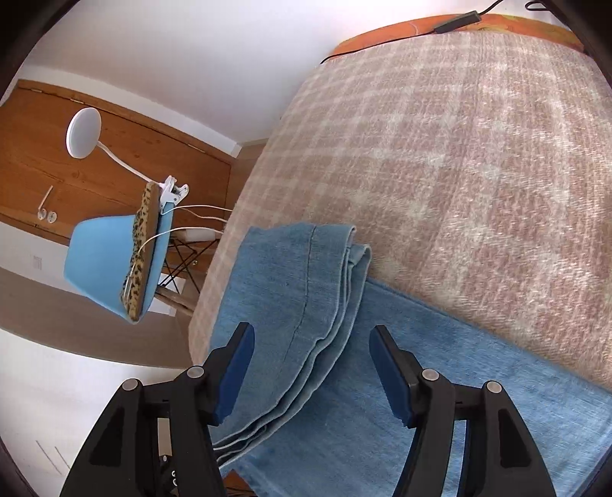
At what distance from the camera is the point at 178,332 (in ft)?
4.688

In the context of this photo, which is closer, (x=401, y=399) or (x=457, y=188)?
(x=401, y=399)

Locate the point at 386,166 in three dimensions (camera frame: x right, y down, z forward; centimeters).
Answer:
(5.6, -7.1, 15.4)

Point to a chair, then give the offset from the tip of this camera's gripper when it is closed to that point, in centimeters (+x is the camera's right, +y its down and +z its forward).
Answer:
(111, 264), offset (-77.5, -4.0, 55.7)

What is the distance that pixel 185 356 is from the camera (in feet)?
4.102

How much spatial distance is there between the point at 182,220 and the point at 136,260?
2.236 feet

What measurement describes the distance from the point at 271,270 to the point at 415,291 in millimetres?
105

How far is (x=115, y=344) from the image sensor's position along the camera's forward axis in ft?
3.127

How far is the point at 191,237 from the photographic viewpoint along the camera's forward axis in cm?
69.0

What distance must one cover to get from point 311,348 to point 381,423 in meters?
0.061

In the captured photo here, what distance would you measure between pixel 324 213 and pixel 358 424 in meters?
0.153

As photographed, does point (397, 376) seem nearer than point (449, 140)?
Yes

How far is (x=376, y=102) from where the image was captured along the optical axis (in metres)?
0.176

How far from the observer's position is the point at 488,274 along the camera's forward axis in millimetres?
91

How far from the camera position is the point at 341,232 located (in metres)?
0.146

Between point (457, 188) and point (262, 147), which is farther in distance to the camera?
point (262, 147)

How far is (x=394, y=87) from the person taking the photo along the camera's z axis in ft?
0.539

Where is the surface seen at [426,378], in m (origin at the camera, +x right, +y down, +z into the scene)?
(0.041, 0.040, 0.069)
